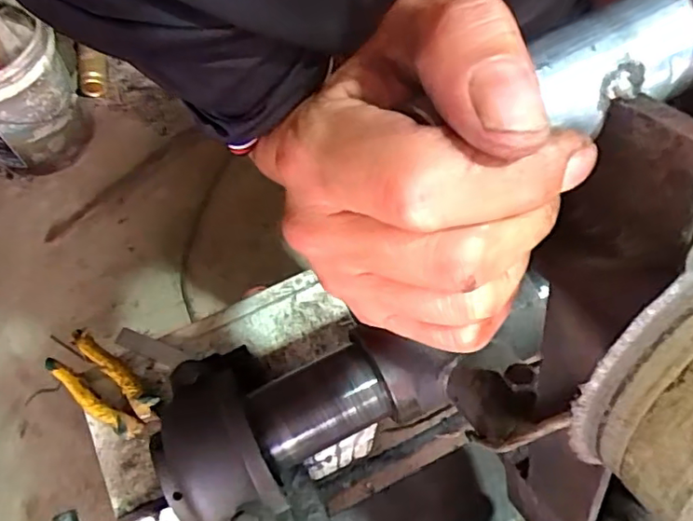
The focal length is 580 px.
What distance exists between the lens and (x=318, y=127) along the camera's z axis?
15.5 centimetres

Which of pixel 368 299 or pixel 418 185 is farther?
pixel 368 299

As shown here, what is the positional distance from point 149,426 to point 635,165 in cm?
51.2

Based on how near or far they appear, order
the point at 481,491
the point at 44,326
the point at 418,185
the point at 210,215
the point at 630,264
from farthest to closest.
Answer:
the point at 210,215, the point at 44,326, the point at 481,491, the point at 630,264, the point at 418,185

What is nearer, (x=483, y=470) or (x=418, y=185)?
(x=418, y=185)

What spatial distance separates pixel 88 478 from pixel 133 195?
64.6cm

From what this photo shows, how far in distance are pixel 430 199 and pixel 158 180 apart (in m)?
1.368

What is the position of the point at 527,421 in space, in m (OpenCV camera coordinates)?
(0.118, 0.106, 0.386)

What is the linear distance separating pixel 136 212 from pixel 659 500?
137.7cm

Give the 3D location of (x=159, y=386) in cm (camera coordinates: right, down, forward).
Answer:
(-19.4, 13.1, 58.9)

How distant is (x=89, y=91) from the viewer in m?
1.512

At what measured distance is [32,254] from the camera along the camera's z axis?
1.330m

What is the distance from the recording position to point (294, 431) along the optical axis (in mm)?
428

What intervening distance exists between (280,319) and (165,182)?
0.892 metres

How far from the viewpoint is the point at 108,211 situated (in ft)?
4.546

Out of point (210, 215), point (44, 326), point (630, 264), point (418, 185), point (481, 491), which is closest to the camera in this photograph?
point (418, 185)

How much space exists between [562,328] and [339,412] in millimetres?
241

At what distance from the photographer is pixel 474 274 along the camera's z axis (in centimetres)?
14.7

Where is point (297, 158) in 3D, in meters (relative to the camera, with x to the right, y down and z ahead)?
(-0.014, -0.028, 0.159)

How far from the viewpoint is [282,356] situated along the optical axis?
61.1 cm

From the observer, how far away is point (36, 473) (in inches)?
43.71

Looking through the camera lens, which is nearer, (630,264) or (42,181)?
(630,264)

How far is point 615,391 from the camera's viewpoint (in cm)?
13.9
